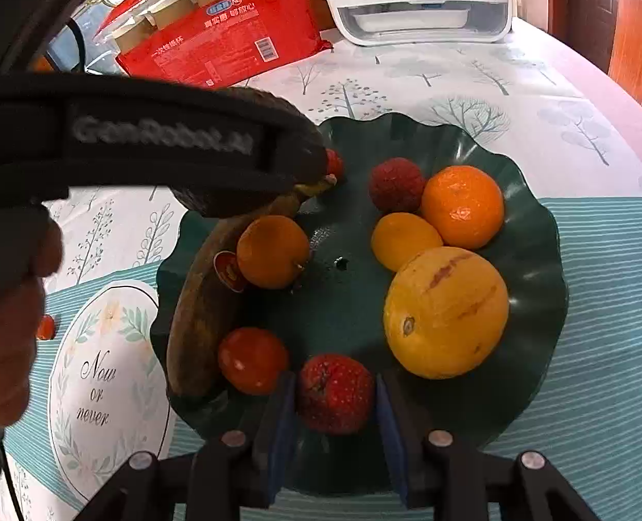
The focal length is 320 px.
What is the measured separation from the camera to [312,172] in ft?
0.430

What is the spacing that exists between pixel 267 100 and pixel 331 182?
0.086 m

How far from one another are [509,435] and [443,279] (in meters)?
0.087

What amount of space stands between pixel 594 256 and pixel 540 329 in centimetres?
8.6

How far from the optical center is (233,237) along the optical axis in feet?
0.577

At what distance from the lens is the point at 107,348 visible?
21.4 centimetres

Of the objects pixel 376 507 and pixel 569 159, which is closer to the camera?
pixel 376 507

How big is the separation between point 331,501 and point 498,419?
8.8 centimetres

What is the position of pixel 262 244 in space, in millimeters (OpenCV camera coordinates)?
(-30, -9, 160)

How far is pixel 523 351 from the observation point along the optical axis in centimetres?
11.1

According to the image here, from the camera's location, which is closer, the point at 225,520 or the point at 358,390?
the point at 225,520

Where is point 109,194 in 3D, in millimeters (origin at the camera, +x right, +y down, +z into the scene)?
(-295, -101, 363)

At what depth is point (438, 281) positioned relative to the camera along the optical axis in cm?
10.5

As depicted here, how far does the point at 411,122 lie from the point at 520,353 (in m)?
0.170

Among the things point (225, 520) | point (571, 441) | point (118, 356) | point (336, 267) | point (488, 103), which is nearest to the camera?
point (225, 520)

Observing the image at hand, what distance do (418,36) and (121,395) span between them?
1.746 feet

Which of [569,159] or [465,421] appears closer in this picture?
[465,421]

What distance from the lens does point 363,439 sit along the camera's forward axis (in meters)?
0.118

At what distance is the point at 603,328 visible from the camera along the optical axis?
11.9cm

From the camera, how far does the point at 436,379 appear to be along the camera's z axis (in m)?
0.114

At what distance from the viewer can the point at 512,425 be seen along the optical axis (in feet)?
0.371

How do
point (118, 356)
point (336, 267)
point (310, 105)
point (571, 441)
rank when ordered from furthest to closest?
1. point (310, 105)
2. point (118, 356)
3. point (336, 267)
4. point (571, 441)

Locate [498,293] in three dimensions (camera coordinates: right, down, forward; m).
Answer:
(0.065, 0.011, 0.102)
